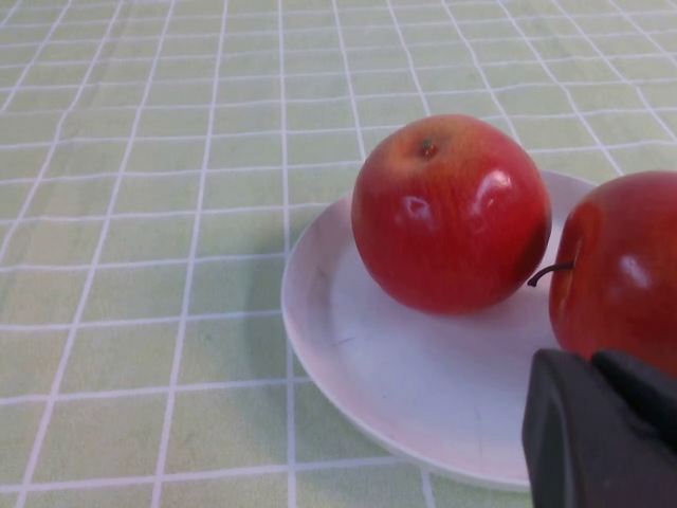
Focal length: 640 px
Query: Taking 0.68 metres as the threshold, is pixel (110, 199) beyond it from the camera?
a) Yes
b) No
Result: b
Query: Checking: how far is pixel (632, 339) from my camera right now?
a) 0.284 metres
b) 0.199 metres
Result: b
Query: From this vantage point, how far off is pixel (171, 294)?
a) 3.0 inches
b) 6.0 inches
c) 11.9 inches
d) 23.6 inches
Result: c
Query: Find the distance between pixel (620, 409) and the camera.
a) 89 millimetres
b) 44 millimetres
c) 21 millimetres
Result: a
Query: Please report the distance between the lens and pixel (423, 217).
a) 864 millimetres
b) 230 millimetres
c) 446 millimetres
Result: b
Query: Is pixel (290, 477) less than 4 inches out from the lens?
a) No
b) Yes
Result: a
